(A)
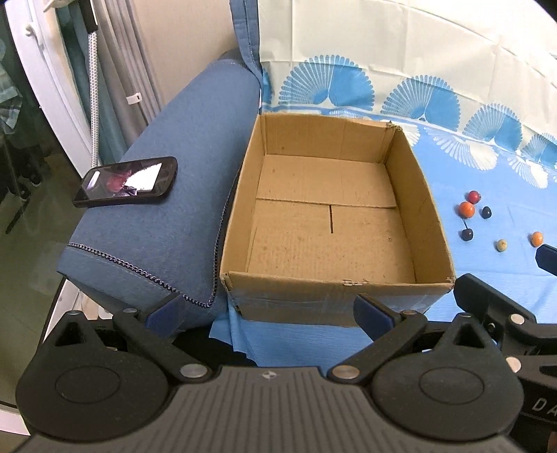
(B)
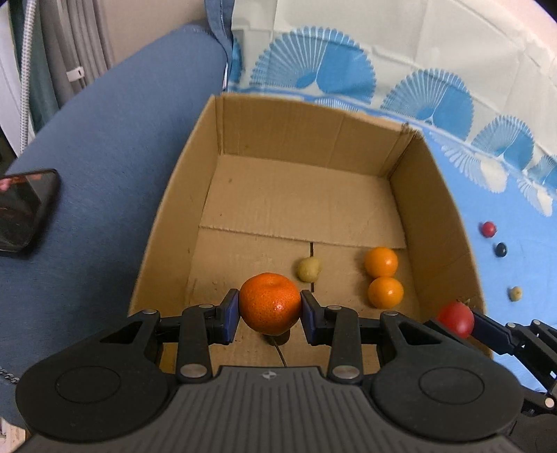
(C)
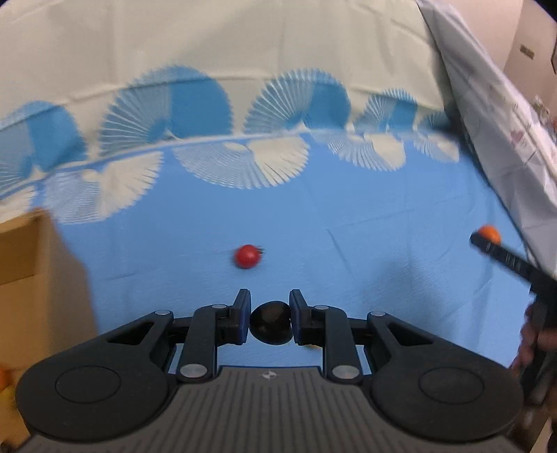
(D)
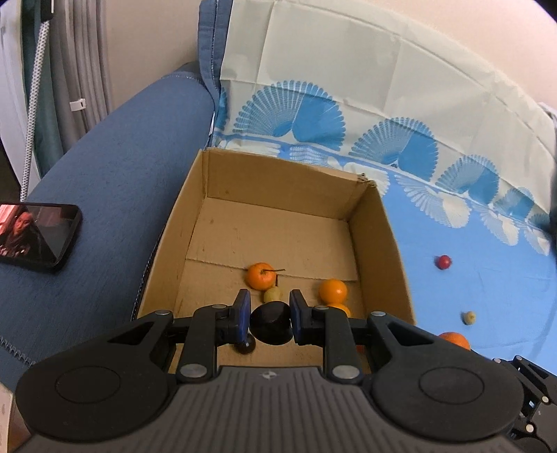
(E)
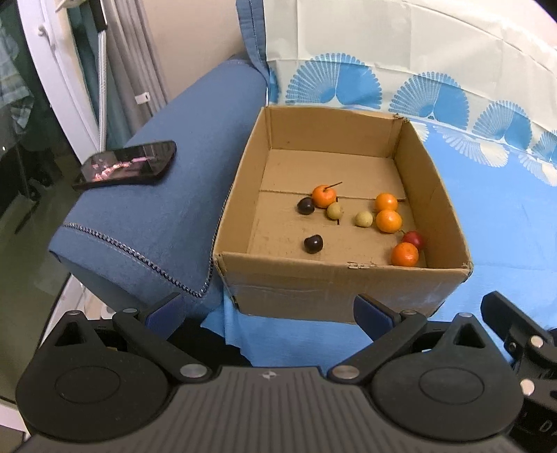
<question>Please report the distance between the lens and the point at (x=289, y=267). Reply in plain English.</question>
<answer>249 mm.</answer>
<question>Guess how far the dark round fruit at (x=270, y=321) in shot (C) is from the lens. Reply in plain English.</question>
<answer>Roughly 124 mm from the viewpoint.</answer>
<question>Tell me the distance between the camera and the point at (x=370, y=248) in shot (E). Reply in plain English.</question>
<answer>Its depth is about 366 mm.</answer>
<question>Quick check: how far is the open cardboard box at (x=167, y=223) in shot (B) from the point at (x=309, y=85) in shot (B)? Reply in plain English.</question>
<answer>It comes to 465 mm.</answer>
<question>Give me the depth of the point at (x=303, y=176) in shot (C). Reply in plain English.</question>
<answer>474 mm or so.</answer>
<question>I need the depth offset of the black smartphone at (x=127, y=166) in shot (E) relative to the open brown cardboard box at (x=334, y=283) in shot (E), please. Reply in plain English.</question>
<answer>I'd say 42 mm.</answer>
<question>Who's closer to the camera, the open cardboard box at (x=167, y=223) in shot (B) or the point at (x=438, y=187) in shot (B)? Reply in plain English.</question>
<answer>The open cardboard box at (x=167, y=223) in shot (B) sits closer.</answer>
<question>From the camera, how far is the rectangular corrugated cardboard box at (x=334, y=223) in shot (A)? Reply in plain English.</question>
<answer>438 mm, roughly.</answer>
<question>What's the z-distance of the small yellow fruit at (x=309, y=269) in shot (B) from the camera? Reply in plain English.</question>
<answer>Somewhere near 271 mm.</answer>
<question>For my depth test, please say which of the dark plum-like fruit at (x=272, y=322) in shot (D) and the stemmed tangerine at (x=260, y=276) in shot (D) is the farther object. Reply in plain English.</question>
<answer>It's the stemmed tangerine.</answer>
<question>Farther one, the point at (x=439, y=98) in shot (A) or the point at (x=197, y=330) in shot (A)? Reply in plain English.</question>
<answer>Farther: the point at (x=439, y=98) in shot (A)</answer>
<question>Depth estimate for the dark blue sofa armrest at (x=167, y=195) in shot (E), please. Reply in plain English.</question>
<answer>Depth: 301 mm.</answer>
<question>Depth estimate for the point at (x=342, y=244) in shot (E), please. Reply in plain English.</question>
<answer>I'd estimate 375 mm.</answer>
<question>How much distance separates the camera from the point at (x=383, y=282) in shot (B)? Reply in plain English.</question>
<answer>About 252 mm from the camera.</answer>
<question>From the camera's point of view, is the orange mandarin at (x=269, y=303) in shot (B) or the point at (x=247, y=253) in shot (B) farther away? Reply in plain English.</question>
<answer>The point at (x=247, y=253) in shot (B), I'd say.</answer>
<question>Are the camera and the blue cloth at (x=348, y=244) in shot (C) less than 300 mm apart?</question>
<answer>No.</answer>
